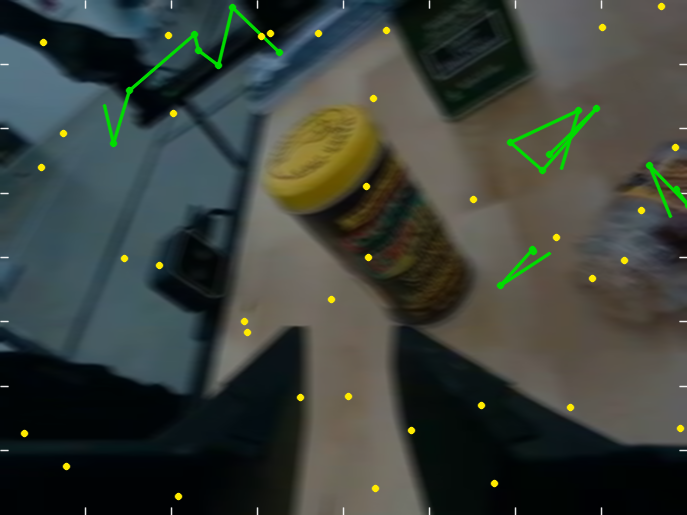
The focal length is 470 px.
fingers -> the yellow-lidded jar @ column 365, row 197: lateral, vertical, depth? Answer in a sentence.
In gripper coordinates, the offset from the fingertips to the yellow-lidded jar @ column 365, row 197 is 13mm to the right, 17mm up and 83mm forward.
